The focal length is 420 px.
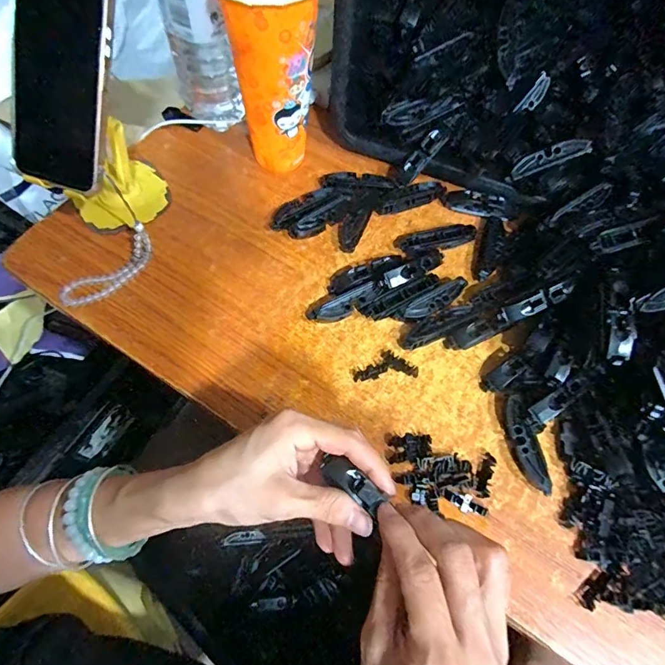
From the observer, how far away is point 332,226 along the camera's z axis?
435 millimetres

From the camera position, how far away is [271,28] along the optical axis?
322 mm

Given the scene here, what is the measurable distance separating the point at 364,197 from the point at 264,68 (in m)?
0.15

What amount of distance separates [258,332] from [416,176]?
9.46 inches

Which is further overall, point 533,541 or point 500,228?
point 500,228

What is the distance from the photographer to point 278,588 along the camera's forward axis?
2.105 ft

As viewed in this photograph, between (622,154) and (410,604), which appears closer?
(410,604)

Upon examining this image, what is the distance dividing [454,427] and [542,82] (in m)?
0.38

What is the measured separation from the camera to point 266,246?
0.43 m

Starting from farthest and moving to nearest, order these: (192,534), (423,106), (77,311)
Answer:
1. (192,534)
2. (423,106)
3. (77,311)

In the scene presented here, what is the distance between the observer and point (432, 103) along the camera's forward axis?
42.8 cm

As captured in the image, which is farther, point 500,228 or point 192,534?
point 192,534

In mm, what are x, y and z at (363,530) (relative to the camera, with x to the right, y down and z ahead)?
(17, 109, 233)

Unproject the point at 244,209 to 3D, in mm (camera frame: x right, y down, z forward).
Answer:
(-93, -131, 447)

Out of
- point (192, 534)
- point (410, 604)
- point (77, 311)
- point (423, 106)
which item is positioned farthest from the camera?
point (192, 534)

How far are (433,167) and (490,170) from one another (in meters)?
0.06

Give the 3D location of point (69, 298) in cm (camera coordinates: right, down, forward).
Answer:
(-24.1, -3.1, 38.4)

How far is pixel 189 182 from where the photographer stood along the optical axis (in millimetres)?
457

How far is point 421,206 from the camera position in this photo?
0.46m

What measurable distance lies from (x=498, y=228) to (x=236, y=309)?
0.28m

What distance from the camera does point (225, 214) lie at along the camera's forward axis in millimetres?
444

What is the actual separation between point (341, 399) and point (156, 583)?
1.552 ft

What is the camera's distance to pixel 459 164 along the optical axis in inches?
17.48
